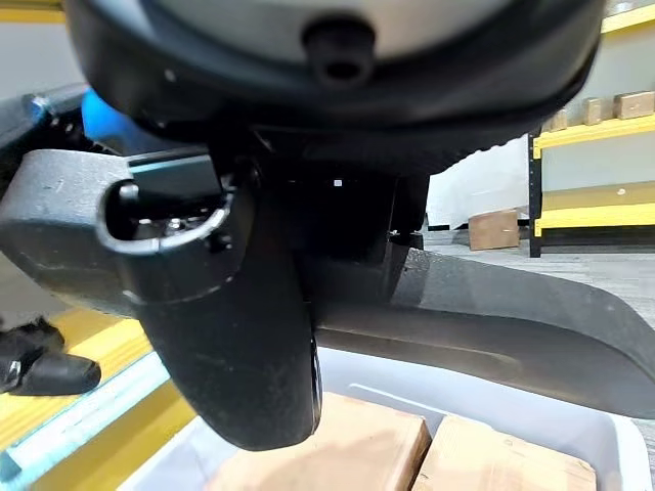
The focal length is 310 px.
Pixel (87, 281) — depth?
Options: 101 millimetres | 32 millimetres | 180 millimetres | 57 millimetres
101 millimetres
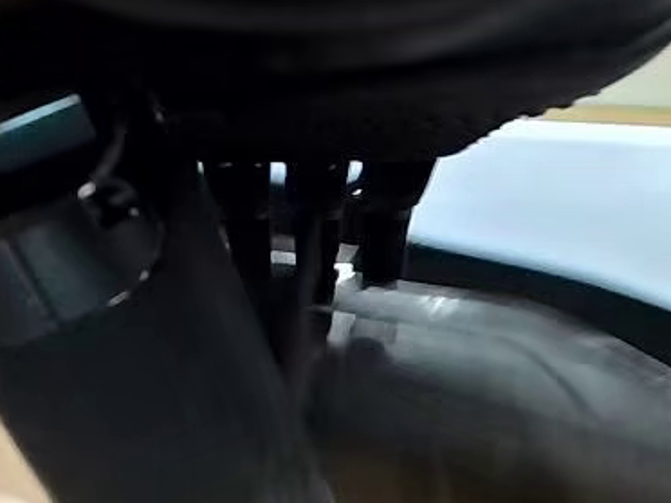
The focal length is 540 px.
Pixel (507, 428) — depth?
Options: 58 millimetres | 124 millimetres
124 millimetres
